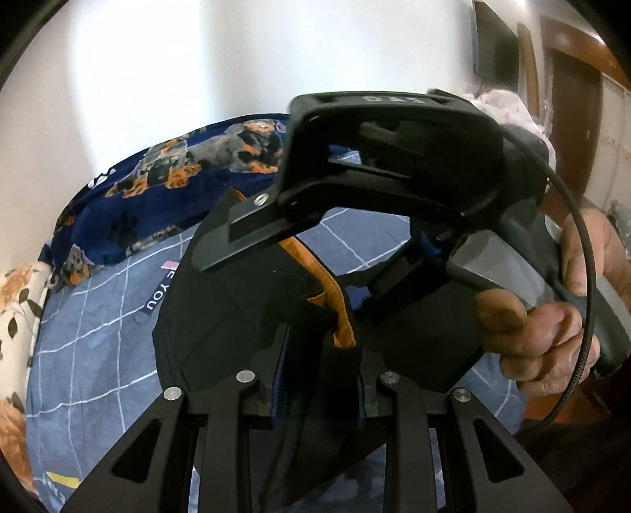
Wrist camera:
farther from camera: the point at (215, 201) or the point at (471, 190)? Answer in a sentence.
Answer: Of the point at (215, 201) and the point at (471, 190), the camera is farther from the point at (215, 201).
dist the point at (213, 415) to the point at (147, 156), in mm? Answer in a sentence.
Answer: A string stretched from the point at (213, 415) to the point at (147, 156) would measure 612 millimeters.
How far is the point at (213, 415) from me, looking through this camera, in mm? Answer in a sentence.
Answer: The distance from the camera to the point at (213, 415) comes out to 59 millimeters.
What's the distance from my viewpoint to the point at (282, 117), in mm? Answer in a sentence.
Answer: Looking through the camera, the point at (282, 117) is about 562 millimeters away.
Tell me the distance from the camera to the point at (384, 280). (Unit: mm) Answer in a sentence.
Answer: The camera sees the point at (384, 280) at a depth of 150 millimeters.
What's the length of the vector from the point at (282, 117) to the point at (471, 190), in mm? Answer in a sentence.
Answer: The real-world distance between the point at (282, 117) and the point at (471, 190) is approximately 629 millimeters.
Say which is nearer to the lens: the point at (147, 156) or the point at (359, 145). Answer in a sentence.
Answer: Between the point at (359, 145) and the point at (147, 156), the nearer to the camera turns out to be the point at (359, 145).
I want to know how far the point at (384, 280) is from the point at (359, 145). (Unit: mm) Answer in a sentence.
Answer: The distance from the point at (384, 280) to the point at (359, 145) is 99 millimeters.
